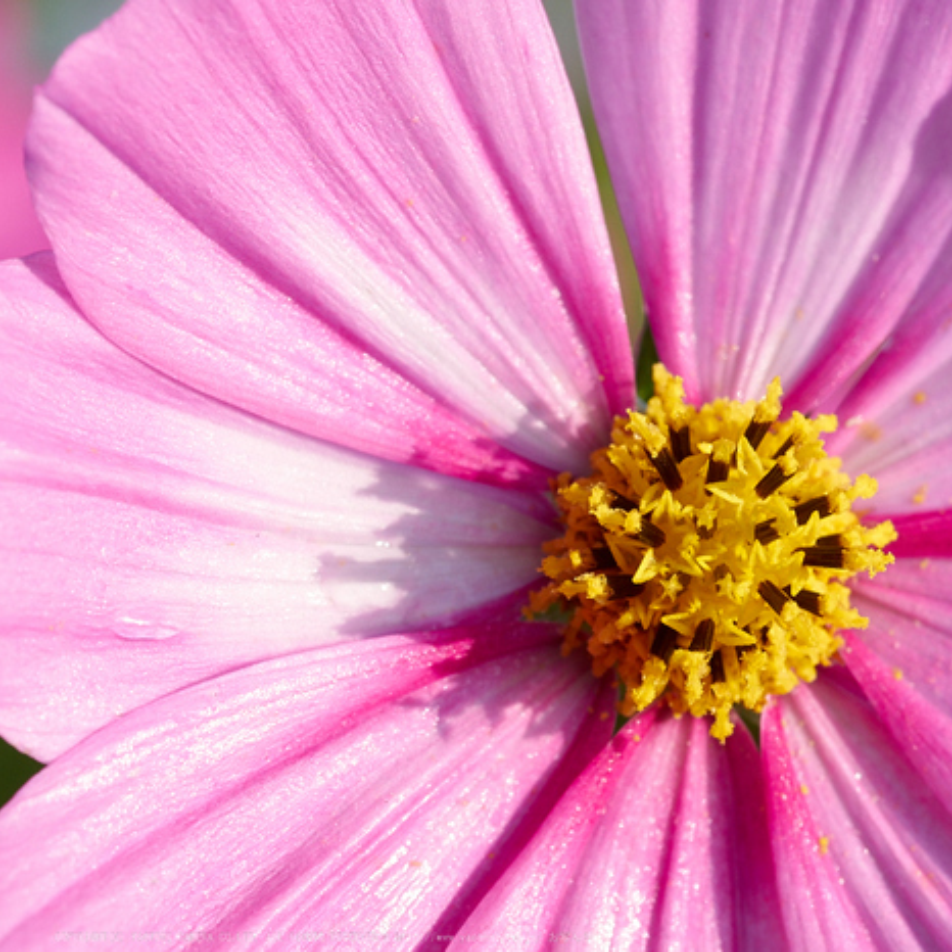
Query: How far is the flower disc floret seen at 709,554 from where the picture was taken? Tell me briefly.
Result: Looks like 87 mm.
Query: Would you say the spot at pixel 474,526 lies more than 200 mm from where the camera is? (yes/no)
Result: no
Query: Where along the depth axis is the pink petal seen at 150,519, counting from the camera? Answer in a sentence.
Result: The depth is 85 mm.
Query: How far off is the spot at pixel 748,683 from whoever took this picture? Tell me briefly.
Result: 87 mm from the camera.
